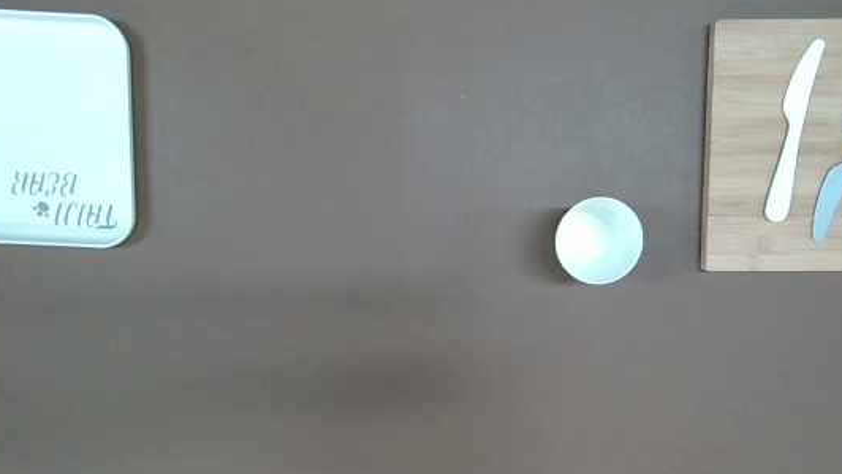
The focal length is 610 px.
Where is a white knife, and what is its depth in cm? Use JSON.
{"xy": [800, 86], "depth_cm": 57.7}
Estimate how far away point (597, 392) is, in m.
0.637
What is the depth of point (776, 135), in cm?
58.4
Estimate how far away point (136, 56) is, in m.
0.587
